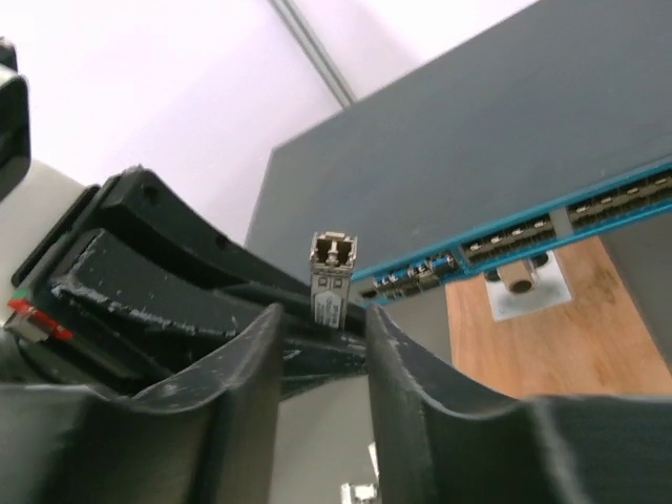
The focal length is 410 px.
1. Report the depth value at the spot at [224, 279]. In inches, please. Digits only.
6.2
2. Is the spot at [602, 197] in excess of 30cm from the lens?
No
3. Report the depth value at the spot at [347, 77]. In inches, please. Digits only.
34.6
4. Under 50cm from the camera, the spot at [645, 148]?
Yes
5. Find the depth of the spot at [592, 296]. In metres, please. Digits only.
0.500
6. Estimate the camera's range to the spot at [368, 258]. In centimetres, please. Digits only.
31.0
